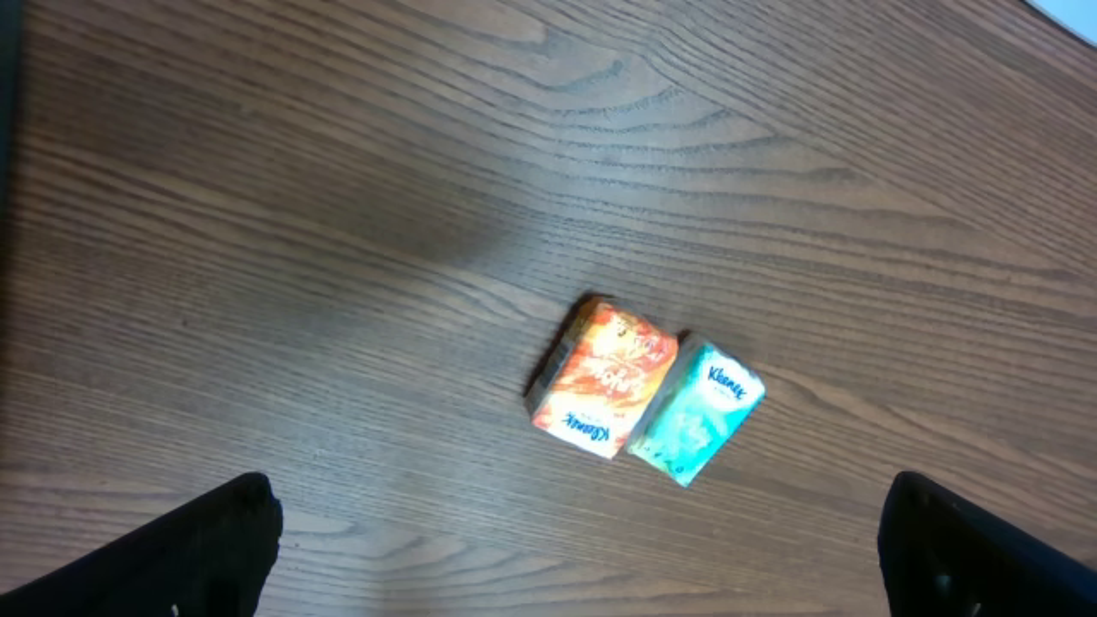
> Quick check: is the orange packet seen at <611, 359> more than 0.1 metres wide? (Y/N)
N
> Would you say the green packet seen at <710, 395> is narrower than 0.03 metres? (Y/N)
N
> the move from the green packet seen at <710, 395> to the orange packet seen at <611, 359> in camera left/right, up/down, forward/back? A rough figure will do.
0.05 metres to the left / 0.02 metres up / 0.01 metres back
